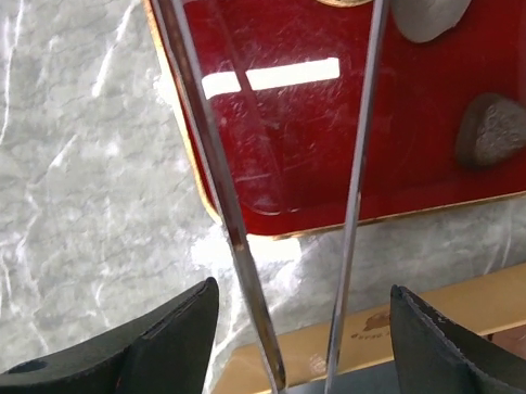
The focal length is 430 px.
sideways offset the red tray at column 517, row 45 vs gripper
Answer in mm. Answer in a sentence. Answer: The left/right gap between the gripper fingers and the red tray at column 517, row 45 measures 89 mm right.
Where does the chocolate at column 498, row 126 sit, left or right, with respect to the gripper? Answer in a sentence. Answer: To line up with the chocolate at column 498, row 126, the gripper must shift right.
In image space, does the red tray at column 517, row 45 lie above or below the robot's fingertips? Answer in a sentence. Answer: In the camera image, the red tray at column 517, row 45 is above the robot's fingertips.
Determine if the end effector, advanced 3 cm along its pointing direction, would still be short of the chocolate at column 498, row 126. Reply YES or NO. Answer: YES
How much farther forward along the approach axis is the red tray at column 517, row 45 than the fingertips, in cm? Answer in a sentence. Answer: The remaining forward travel before the fingers are even with the red tray at column 517, row 45 is 9.9 cm.
